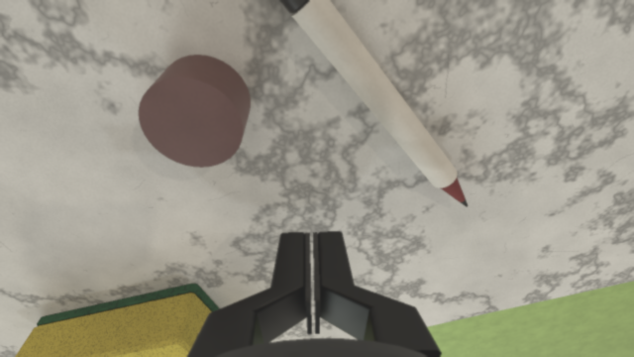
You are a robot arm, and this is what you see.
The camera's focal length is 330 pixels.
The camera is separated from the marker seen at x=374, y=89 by 11.6 cm.
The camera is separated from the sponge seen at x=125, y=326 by 18.8 cm.
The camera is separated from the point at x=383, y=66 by 12.3 cm.
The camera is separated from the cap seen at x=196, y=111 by 10.8 cm.
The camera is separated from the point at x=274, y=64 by 12.1 cm.
